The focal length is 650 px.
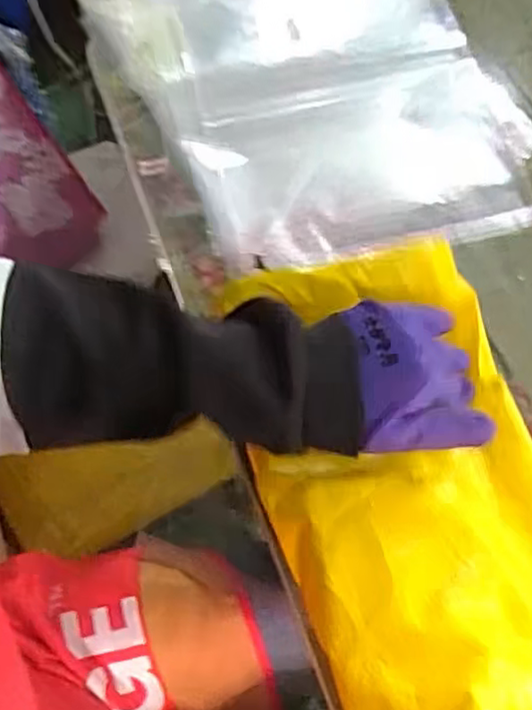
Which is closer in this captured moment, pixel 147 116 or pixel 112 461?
pixel 147 116

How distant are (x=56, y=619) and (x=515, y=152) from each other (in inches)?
21.97

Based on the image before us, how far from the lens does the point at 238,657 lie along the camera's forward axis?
43.2 cm

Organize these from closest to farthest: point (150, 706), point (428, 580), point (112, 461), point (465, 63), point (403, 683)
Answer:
point (403, 683)
point (428, 580)
point (150, 706)
point (465, 63)
point (112, 461)

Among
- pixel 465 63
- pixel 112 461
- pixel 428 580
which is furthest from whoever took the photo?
pixel 112 461

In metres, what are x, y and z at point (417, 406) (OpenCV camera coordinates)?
(0.088, 0.033, 0.374)

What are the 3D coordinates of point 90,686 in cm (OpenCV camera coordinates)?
(-12.7, 23.6, 43.3)

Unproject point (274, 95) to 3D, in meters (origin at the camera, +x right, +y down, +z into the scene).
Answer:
(0.017, -0.216, 0.697)

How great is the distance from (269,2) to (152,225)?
271 millimetres

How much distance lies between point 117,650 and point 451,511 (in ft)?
0.853

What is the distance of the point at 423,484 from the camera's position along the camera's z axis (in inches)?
15.80

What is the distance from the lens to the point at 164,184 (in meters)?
0.649

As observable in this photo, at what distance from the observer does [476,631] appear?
0.321m

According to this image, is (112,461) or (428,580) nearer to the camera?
(428,580)

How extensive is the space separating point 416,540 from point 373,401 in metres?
0.087

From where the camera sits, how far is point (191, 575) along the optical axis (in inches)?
18.26

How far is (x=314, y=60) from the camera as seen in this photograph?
72.0cm

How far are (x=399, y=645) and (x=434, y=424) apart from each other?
0.131 metres

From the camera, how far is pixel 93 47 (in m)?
0.728

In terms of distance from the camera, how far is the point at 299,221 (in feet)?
1.931

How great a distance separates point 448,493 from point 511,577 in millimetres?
68

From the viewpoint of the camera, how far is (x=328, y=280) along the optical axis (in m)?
0.465

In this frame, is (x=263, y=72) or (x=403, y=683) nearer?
(x=403, y=683)
